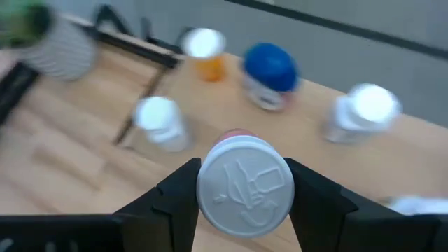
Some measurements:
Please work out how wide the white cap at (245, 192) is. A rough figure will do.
39 mm
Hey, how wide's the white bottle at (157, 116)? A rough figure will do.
42 mm
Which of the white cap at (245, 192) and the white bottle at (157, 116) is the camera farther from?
The white bottle
